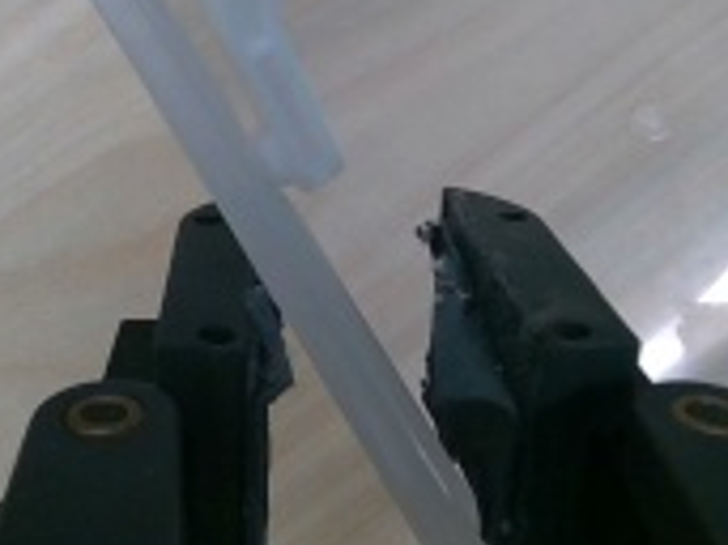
Prompt: How far off is the surface at (x=163, y=521) from whoever took this picture? Tell me briefly.
Response: 0.061 m or so.

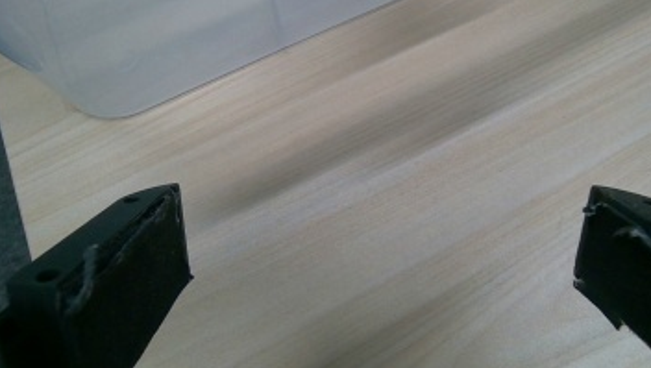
Prompt: How far off is the surface at (x=463, y=367) from whoever took this picture? Tell me briefly.
Response: 0.129 m or so.

